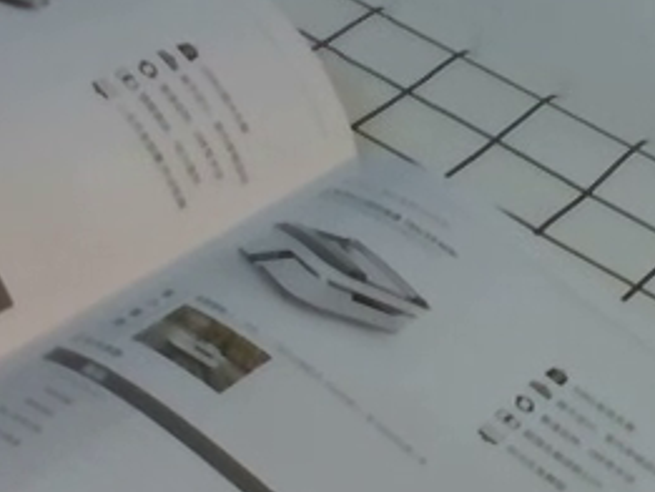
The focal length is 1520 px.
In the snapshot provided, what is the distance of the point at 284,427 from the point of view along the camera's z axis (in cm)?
50.2

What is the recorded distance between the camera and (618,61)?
2.189 ft

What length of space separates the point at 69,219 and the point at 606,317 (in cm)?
19.9

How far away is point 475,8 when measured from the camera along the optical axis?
2.287 ft

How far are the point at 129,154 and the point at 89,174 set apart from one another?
0.061 ft

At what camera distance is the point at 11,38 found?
0.544 meters

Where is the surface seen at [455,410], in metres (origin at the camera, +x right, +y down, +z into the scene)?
(0.043, 0.056, 0.521)

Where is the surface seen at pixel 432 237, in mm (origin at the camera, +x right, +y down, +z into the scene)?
(40, -4, 592)

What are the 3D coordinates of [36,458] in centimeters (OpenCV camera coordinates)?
(-8.8, 6.5, 47.5)

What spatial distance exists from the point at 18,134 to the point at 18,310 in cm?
5.7

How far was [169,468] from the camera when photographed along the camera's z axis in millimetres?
481

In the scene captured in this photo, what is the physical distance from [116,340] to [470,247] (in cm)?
14.8

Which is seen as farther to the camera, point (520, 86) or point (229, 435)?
point (520, 86)

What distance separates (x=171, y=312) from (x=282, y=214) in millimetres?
73

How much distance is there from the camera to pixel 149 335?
52.4 cm

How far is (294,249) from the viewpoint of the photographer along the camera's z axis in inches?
22.51

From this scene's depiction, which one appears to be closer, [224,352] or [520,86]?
[224,352]

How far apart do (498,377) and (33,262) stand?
161 mm

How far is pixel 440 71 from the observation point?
68.8cm

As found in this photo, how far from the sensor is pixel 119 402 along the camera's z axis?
1.634 feet
